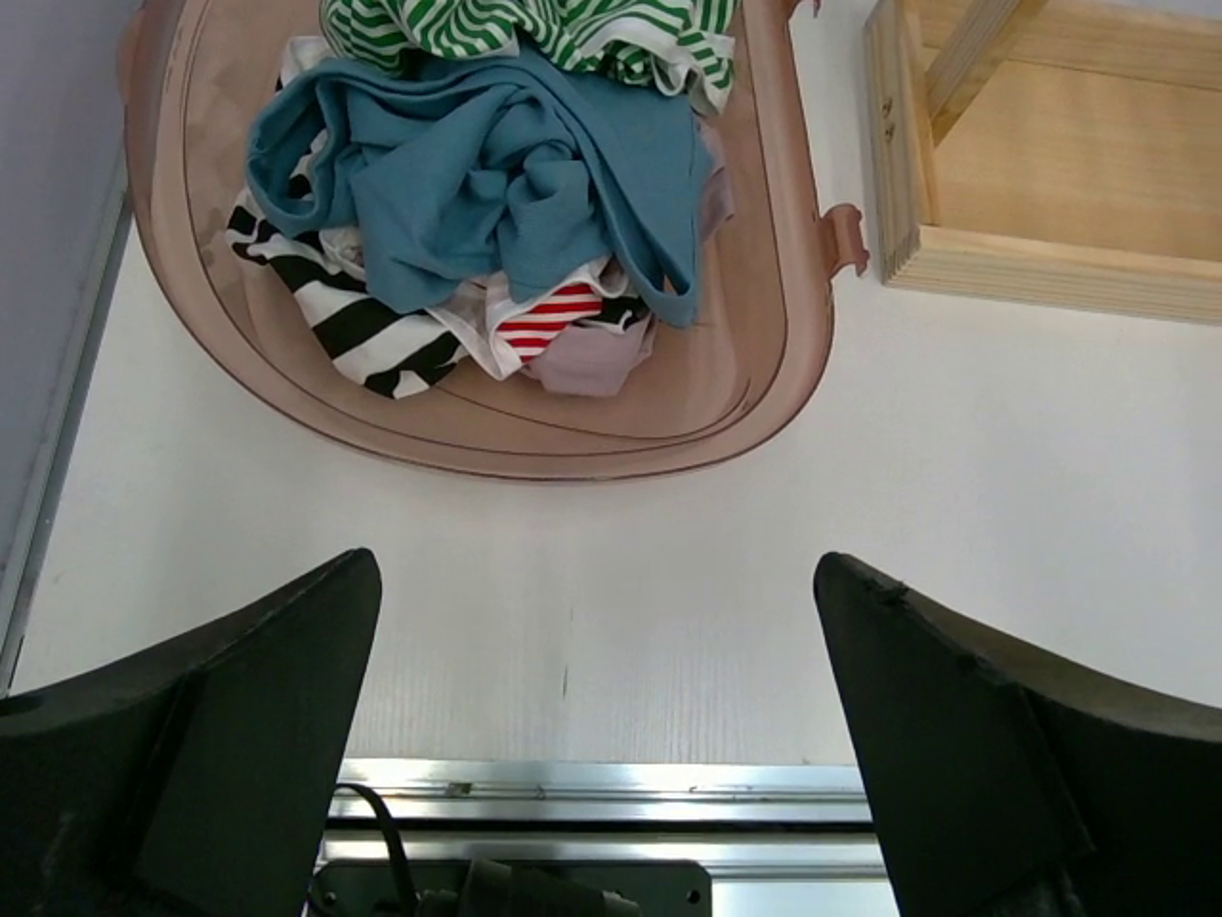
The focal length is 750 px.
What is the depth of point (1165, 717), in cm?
6.5
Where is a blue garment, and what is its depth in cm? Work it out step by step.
Pixel: (520, 167)
Edges: (246, 169), (700, 191)
Apparent span = √((700 − 246)² + (191 − 169)²) = 455 px
Real span ≈ 23.3 cm
Depth = focal length × real span / apparent span = 750 × 23.3 / 455 = 38.4 cm
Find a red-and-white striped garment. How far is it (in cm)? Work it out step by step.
Pixel: (527, 333)
Edges: (511, 345), (592, 289)
Apparent span = √((592 − 511)² + (345 − 289)²) = 98 px
Real span ≈ 5.1 cm
Depth = focal length × real span / apparent span = 750 × 5.1 / 98 = 39.0 cm
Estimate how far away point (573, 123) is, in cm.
35.5
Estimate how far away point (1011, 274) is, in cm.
49.6
